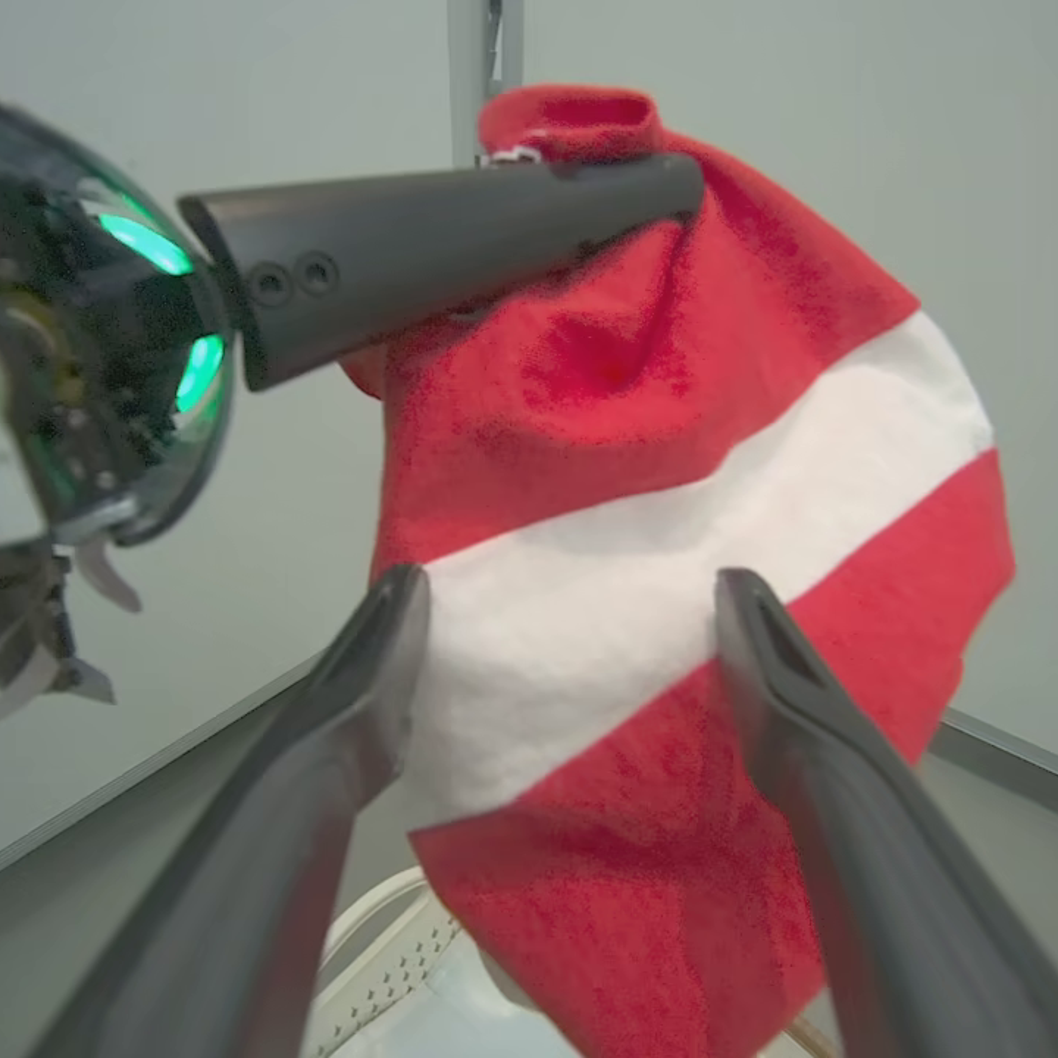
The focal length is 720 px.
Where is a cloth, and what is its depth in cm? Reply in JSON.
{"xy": [698, 413], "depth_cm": 11.6}
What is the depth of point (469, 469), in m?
0.11
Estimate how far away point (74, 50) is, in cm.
38.2
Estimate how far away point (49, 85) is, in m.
0.38
